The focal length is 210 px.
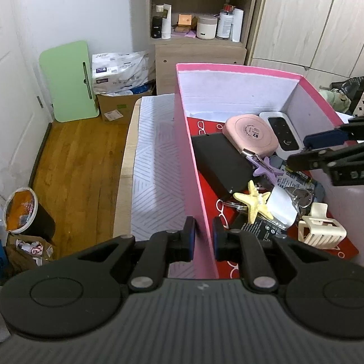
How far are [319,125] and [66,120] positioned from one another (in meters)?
1.654

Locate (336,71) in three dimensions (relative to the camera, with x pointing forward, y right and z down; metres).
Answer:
(0.912, 0.963, -0.697)

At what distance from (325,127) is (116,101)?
124.2 centimetres

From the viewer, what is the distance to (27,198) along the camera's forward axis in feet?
2.495

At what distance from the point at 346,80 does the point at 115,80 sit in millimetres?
1486

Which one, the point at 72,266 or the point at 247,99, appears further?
the point at 247,99

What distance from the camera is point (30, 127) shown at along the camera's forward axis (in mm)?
1109

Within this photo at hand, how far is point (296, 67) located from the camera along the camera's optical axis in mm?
931

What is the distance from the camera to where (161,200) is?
253 mm

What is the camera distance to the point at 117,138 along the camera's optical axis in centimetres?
131.6

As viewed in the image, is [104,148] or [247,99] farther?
[104,148]

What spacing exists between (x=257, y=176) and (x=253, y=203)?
0.154 ft

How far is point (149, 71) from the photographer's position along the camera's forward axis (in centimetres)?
111.1

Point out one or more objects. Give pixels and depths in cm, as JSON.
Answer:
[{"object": "pink round case", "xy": [249, 134], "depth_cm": 27.5}]

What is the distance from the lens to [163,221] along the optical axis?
238mm

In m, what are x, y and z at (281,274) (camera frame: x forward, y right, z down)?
(0.071, 0.039, 0.038)

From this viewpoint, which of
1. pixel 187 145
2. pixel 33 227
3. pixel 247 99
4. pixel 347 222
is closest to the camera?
pixel 187 145

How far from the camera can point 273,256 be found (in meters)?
0.083
